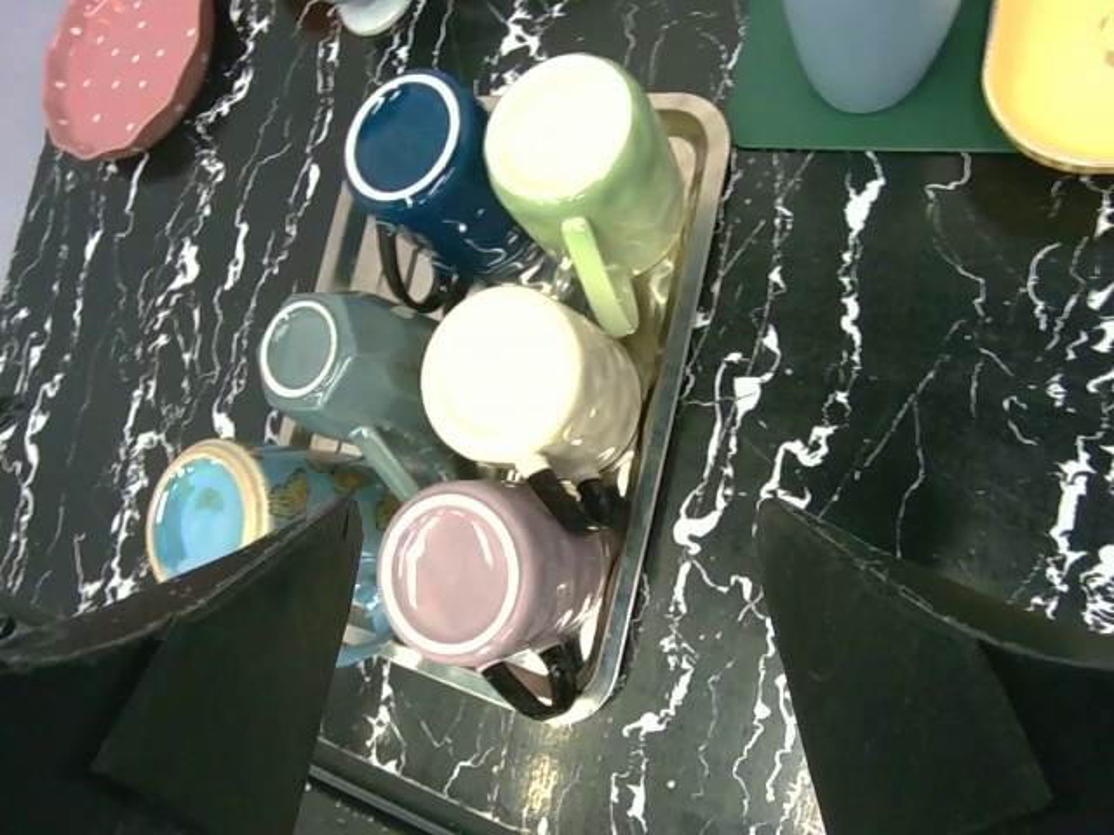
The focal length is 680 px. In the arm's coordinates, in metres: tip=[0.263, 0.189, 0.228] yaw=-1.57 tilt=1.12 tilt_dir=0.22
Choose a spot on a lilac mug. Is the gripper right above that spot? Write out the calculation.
Lilac mug: at (479, 576)
Going straight down, the gripper lands at: (734, 540)
Offset right in the image ≈ -0.095 m
Offset up in the image ≈ -0.016 m
Image right, in the arm's axes = (cos(yaw), sin(yaw)) = (cos(-1.57), sin(-1.57)) = (0.001, -1.000)
Image up, in the arm's axes = (-sin(yaw), cos(yaw)) = (1.000, 0.001)
Move = offset right · image right + offset up · image up = -0.095 · (0.001, -1.000) + (-0.016) · (1.000, 0.001) = (-0.016, 0.095) m
Goal = tip + move = (0.263, 0.189) + (-0.016, 0.095) = (0.247, 0.284) m
Length of the move = √((-0.016)² + 0.095²) = 0.096 m
Lined up (within 0.02 m)? 0.096 ≥ 0.02, so no
